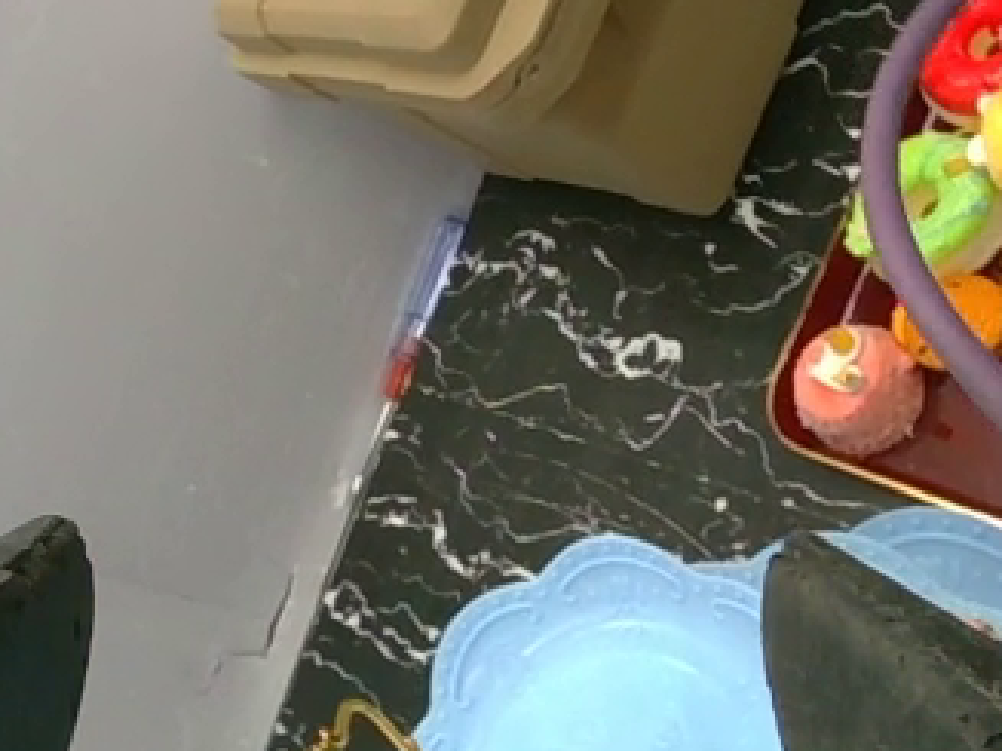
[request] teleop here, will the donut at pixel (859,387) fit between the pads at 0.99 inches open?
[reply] no
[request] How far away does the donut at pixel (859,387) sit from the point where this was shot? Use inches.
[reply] 21.8 inches
